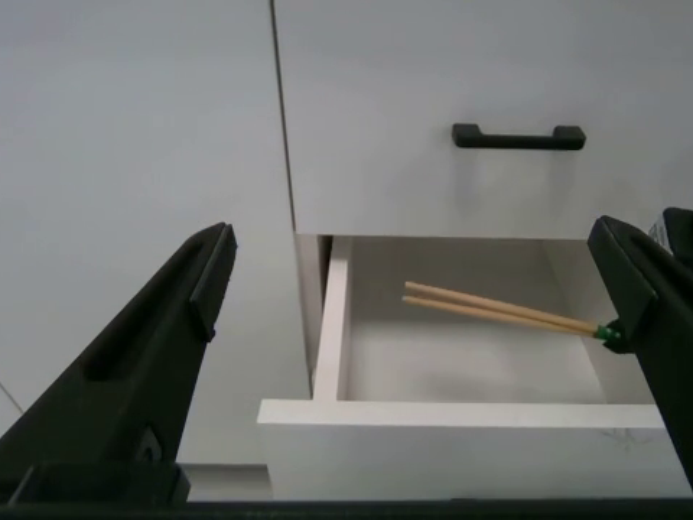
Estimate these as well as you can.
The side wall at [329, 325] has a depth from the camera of 16 inches.
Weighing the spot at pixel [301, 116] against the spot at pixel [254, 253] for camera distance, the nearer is the spot at pixel [301, 116].
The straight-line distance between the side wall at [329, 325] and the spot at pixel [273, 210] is 4 inches.
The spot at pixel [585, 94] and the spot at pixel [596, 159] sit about 2 inches from each other.
